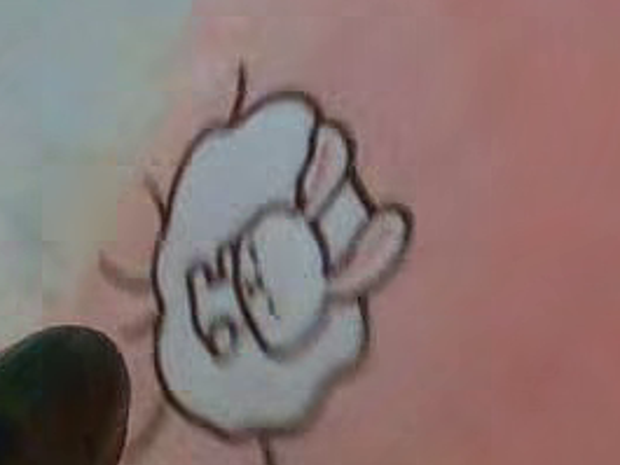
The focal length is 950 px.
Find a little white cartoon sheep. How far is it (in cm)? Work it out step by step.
Pixel: (260, 267)
Endpoints: (204, 426), (329, 118)
Apparent size = √((329 − 204)² + (426 − 118)²) = 332 px
True size ≈ 8.1 cm
Distance = focal length × true size / apparent size = 950 × 8.1 / 332 = 23.2 cm
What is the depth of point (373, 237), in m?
0.22
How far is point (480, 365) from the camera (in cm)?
20.7
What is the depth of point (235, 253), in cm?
22.6
